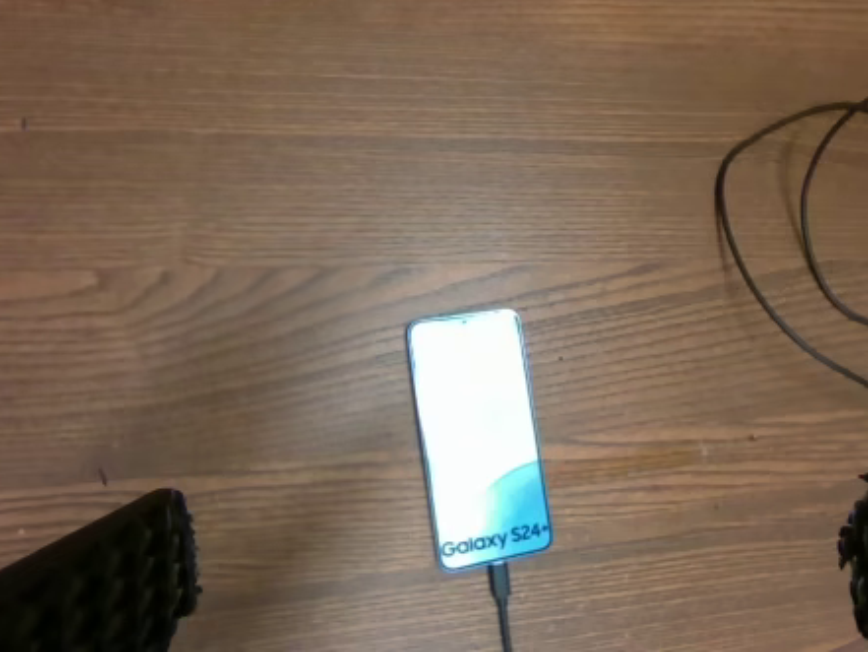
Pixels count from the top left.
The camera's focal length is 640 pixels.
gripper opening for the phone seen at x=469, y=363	7.5 cm
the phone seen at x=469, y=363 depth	41.7 cm
